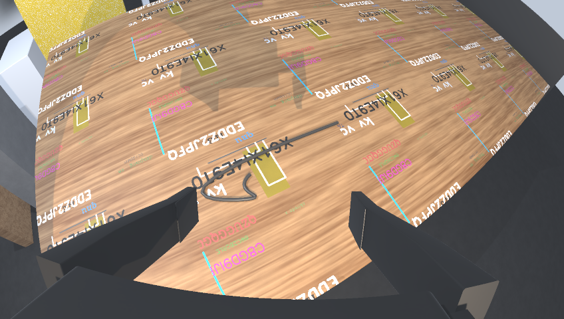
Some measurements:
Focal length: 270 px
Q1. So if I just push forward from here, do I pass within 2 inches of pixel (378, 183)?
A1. no

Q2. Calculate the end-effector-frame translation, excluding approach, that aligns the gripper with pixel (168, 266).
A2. 5.6 inches to the left, 5.0 inches down

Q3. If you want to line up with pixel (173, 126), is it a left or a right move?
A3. left

